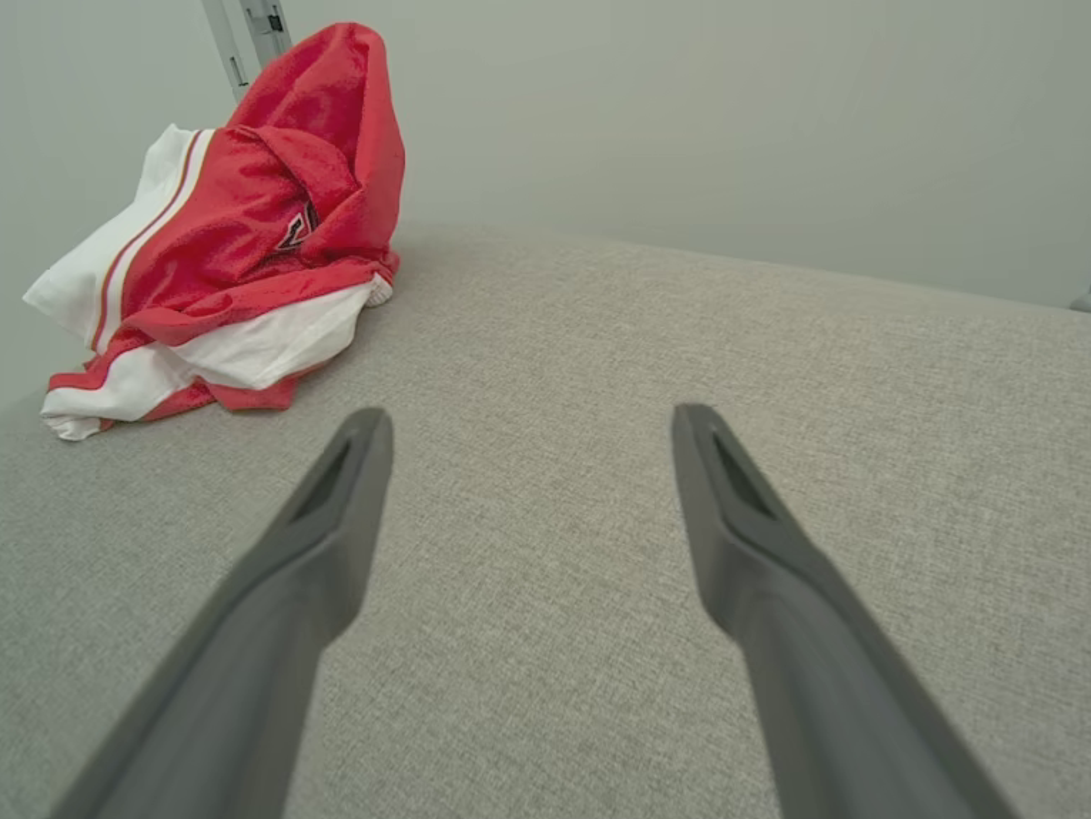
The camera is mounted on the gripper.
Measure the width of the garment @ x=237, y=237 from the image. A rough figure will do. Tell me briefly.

Looks like 0.27 m.

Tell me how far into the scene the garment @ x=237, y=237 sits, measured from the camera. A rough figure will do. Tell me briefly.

Looks like 0.39 m.

